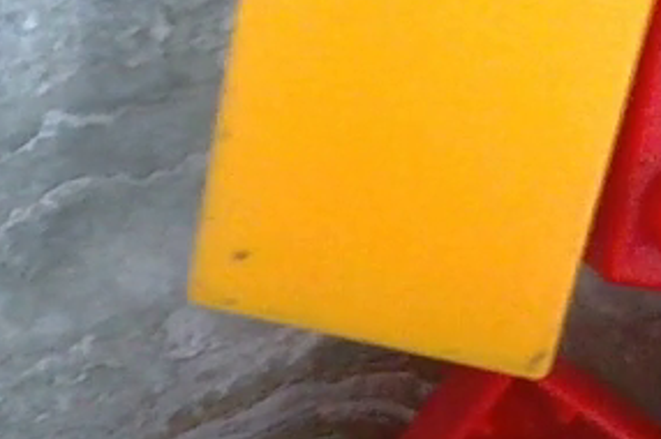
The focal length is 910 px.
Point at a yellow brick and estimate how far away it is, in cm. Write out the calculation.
Location: (444, 12)
Endpoints: (234, 35), (618, 118)
Apparent span = sqrt((618 - 234)**2 + (118 - 35)**2) = 393 px
Actual span ~ 3.1 cm
Depth = focal length * actual span / apparent span = 910 * 3.1 / 393 = 7.2 cm
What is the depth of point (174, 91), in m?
0.10
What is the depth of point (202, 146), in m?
0.10
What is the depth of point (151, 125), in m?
0.10
